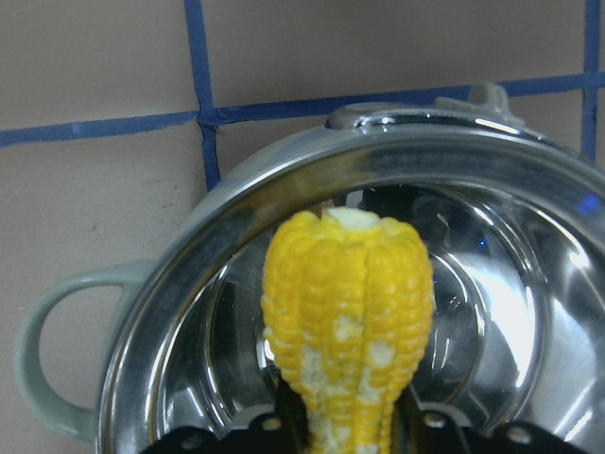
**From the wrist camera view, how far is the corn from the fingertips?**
Approximately 67 millimeters.

